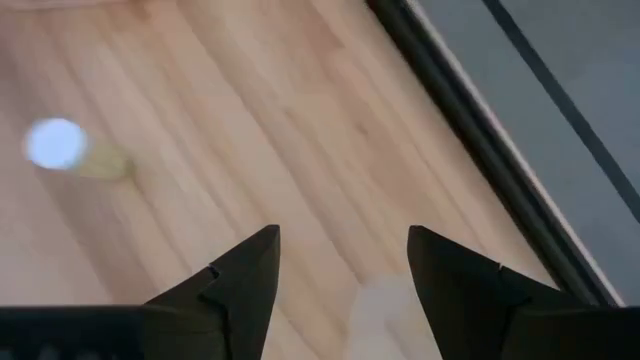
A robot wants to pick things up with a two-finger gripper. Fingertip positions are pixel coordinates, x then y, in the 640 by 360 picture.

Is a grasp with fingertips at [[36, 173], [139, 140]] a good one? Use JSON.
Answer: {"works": true}

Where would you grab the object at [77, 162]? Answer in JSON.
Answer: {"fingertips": [[70, 192], [108, 123]]}

